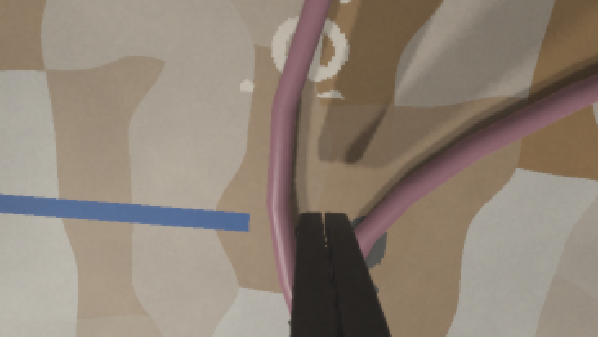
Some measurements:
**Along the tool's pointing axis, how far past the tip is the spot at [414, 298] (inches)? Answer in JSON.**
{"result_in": 0.5}

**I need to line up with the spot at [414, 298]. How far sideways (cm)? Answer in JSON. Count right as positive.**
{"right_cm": 2.9}

